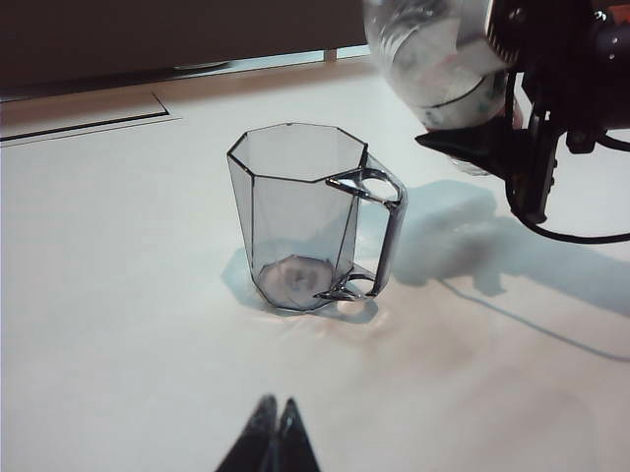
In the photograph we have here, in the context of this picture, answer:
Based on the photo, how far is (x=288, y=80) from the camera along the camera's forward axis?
69.1cm

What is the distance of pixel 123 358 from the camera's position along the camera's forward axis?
26.2cm

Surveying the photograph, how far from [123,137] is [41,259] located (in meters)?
0.22

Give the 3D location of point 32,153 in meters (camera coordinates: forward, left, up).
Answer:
(0.471, 0.305, 0.088)

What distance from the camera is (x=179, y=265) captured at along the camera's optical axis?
1.082 ft

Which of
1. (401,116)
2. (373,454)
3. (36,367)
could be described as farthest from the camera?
(401,116)

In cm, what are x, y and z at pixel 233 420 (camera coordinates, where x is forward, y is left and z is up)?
(23.3, 4.6, -9.5)

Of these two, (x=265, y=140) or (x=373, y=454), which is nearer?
(x=373, y=454)

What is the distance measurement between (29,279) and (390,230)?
0.839ft

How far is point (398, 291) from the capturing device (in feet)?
1.03

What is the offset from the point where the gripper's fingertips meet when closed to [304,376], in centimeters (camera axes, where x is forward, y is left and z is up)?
(16.0, 0.1, -4.1)

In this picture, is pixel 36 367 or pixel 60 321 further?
pixel 60 321

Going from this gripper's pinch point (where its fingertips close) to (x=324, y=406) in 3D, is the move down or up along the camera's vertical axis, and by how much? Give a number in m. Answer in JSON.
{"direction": "down", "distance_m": 0.053}

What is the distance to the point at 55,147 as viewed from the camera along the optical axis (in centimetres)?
48.5

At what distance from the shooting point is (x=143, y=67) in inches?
25.10

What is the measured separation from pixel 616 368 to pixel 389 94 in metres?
0.48

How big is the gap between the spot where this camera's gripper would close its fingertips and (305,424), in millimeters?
149

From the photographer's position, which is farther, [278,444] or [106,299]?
[106,299]

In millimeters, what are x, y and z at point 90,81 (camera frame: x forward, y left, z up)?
(645, 335, 225)

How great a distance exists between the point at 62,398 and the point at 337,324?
0.16 meters

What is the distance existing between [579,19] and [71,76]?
1.997 feet

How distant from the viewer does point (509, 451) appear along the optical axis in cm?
22.2

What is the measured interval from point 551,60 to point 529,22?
0.096ft

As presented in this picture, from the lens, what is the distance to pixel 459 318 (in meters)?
0.29

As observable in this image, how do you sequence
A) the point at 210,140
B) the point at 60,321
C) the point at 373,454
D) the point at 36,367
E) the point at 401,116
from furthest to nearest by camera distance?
the point at 401,116, the point at 210,140, the point at 60,321, the point at 36,367, the point at 373,454

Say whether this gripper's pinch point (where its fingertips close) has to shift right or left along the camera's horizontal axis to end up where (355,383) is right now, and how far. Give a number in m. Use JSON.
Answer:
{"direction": "right", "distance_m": 0.027}

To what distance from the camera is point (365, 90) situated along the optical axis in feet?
2.17
